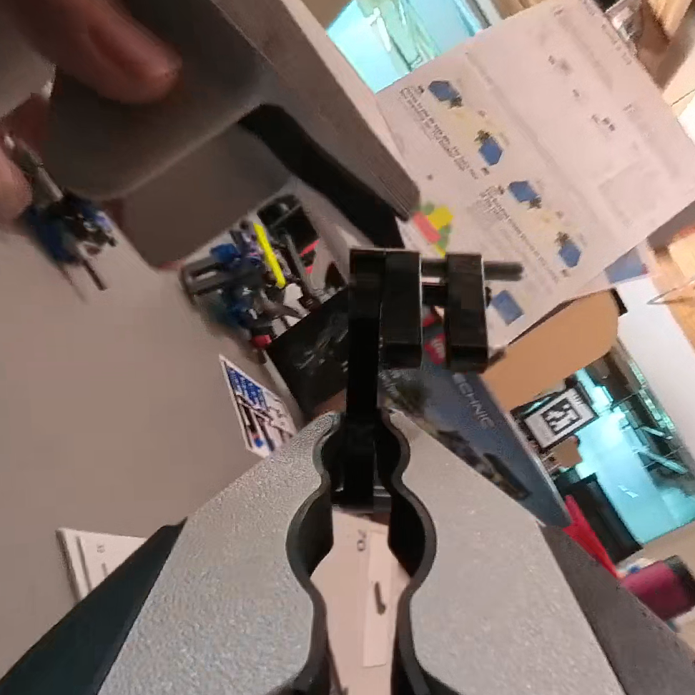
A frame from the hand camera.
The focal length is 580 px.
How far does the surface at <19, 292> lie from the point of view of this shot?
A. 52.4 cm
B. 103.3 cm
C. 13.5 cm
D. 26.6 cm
D
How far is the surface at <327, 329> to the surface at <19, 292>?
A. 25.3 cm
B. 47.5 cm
A
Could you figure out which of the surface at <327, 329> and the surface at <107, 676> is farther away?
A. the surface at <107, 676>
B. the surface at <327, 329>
B
